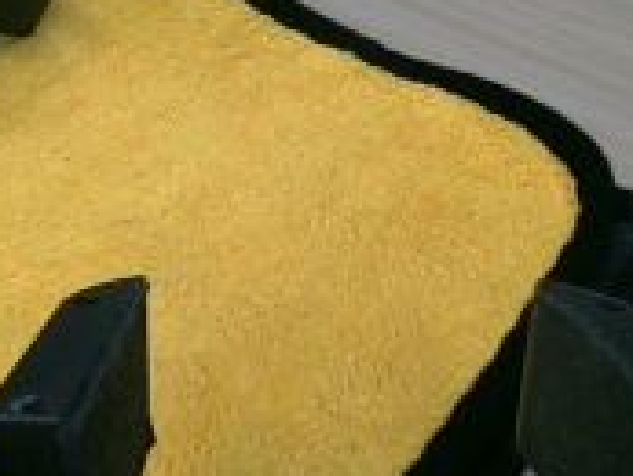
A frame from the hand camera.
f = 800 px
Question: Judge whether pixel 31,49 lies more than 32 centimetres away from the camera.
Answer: Nope

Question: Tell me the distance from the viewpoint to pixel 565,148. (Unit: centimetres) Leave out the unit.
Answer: 20.4

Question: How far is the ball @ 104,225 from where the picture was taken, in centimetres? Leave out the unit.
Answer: No ball in view

